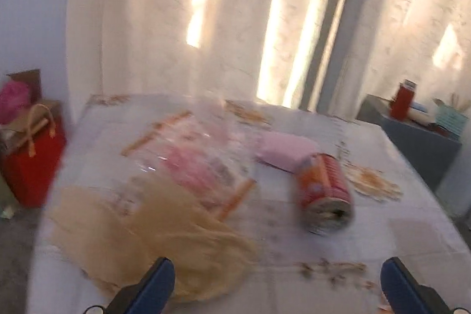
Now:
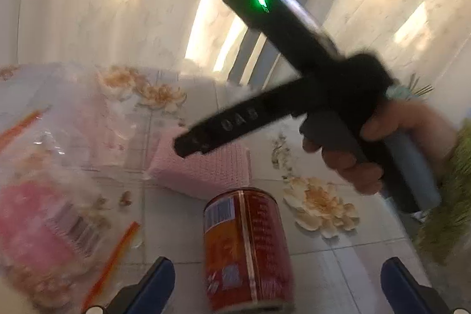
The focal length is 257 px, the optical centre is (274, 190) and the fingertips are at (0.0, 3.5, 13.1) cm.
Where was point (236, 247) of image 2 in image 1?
[318, 175]
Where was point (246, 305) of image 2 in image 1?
[325, 201]
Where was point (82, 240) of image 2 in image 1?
[226, 178]
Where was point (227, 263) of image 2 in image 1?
[313, 182]
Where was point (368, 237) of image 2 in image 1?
[407, 203]
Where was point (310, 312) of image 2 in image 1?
[366, 235]
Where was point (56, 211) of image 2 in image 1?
[211, 159]
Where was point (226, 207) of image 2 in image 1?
[310, 161]
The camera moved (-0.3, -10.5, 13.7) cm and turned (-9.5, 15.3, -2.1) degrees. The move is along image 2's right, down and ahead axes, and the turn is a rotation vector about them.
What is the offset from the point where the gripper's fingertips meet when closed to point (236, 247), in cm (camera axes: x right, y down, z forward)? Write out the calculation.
Same point in image 1: (318, 175)
Lens distortion: small
Without the rotation = (318, 175) rotated by (9.5, -15.3, 2.1) degrees = (250, 132)
Parallax in y = 132 - 247 = -115 px
Pixels from centre = 132 - 190 = -58 px
Depth = (focal length × move down - pixels from centre × move ahead) / parallax = (257 × (-10.5) - (-58) × 13.7) / (-115) = (-2698.5 - (-794.6)) / (-115) = -1903.9 / (-115) = 16.6 cm
Right of the camera = (x - centre x) × depth / focal length = (236 - 274) × 16.6 / 257 = -2.5 cm
Down from the camera = (y - centre y) × depth / focal length = (247 - 190) × 16.6 / 257 = 3.7 cm
From the fingertips = (right, down, depth) - fingertips = (-2.5, 3.7, 16.6) - (0.0, 3.5, 13.1) = (-2.5, 0.2, 3.5) cm
Between the fingers? no
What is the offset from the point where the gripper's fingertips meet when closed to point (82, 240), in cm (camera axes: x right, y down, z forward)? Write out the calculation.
Same point in image 1: (226, 178)
Lens distortion: too large to triangulate
Depth by eye ≈ 14.2 cm
Right of the camera ≈ -13.7 cm
Down from the camera ≈ 3.5 cm
From the fingertips = (right, down, depth) - fingertips = (-13.7, 3.5, 14.2) - (0.0, 3.5, 13.1) = (-13.7, 0.0, 1.1) cm
Between the fingers? no
